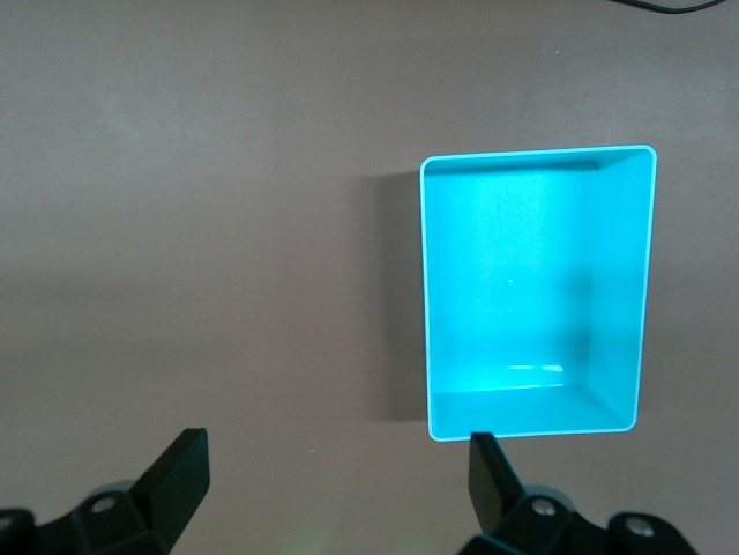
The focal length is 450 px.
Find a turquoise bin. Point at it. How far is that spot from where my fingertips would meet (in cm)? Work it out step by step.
Where the fingertips would meet: at (342, 442), depth ≈ 16.4 cm
Turquoise bin: at (537, 236), depth ≈ 57.2 cm
Ahead = object depth - fingertip depth = 57.2 - 16.4 = 40.8 cm
Right of the fingertips ≈ 22.3 cm
Down from the fingertips ≈ -11.5 cm
Total distance = √(ahead² + right² + down²) = √(40.8² + 22.3² + (-11.5)²) = 47.9 cm
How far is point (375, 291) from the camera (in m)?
0.587
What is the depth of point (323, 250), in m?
0.575
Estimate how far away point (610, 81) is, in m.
0.531
